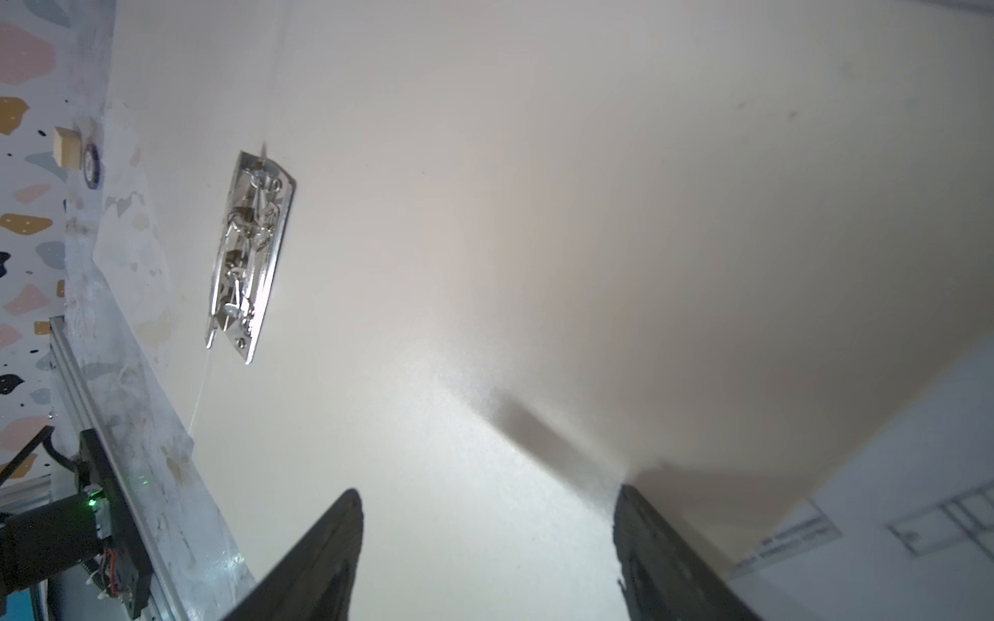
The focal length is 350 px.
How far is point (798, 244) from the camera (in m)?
0.075
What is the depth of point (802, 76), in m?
0.073
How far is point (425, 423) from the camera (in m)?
0.131
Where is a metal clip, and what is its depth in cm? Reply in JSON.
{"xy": [260, 195], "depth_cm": 17.7}
